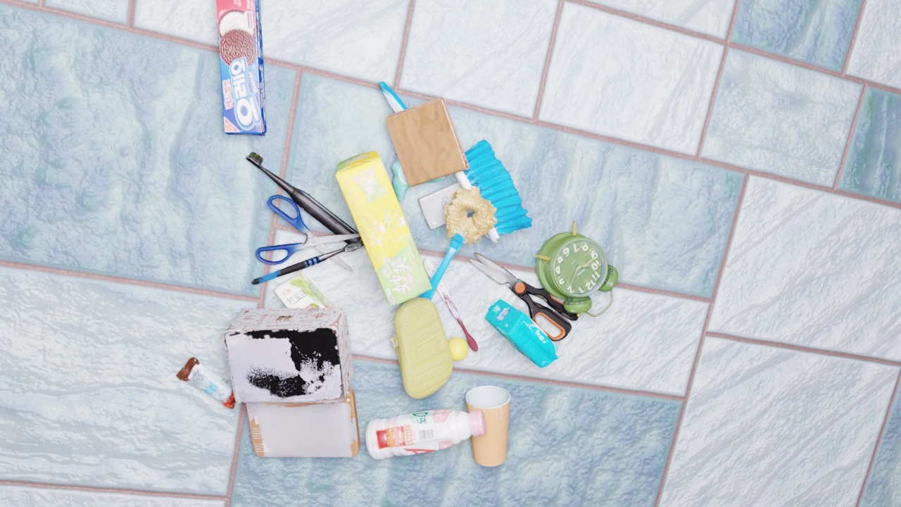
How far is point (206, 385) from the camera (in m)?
1.02
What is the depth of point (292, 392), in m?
0.97
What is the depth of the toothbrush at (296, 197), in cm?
100.8
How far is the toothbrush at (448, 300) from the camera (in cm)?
109.6
